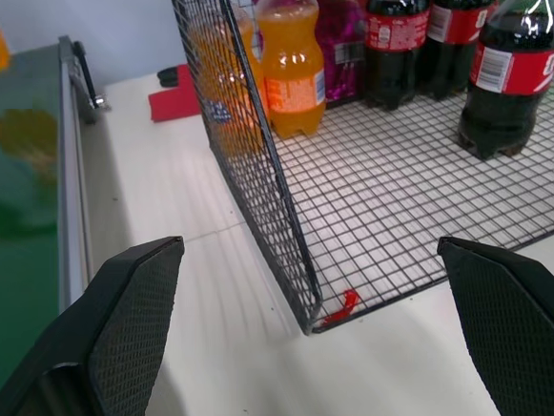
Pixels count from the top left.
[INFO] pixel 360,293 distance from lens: 25.2 cm.
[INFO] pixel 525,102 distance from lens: 29.8 cm.
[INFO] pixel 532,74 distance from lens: 28.4 cm.
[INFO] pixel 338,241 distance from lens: 28.9 cm.
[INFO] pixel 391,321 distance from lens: 23.4 cm.
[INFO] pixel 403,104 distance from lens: 42.8 cm.
